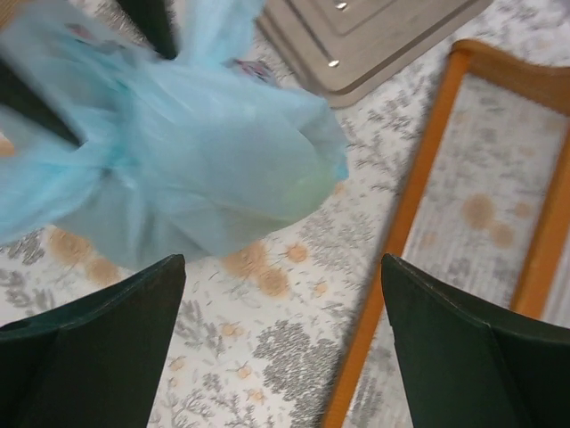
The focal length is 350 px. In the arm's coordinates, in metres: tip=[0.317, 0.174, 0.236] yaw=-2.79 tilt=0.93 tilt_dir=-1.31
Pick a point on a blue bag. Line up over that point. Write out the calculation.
Blue bag: pixel (202, 158)
Where the gripper would land: (258, 247)
Gap right in the image ≈ -0.037 m
Gap up in the image ≈ 0.051 m
Image right, in the arm's axes = (cos(yaw), sin(yaw)) = (cos(-2.79), sin(-2.79)) = (-0.939, -0.344)
Image up, in the arm's axes = (-sin(yaw), cos(yaw)) = (0.344, -0.939)
Move = gap right × image right + gap up × image up = -0.037 × (-0.939, -0.344) + 0.051 × (0.344, -0.939) = (0.052, -0.035) m
Target = tip + move = (0.317, 0.174) + (0.052, -0.035) = (0.369, 0.139) m
Distance to move = √(0.052² + (-0.035)²) = 0.063 m
Lined up before moving (within 0.02 m)? 0.063 ≥ 0.02, so no
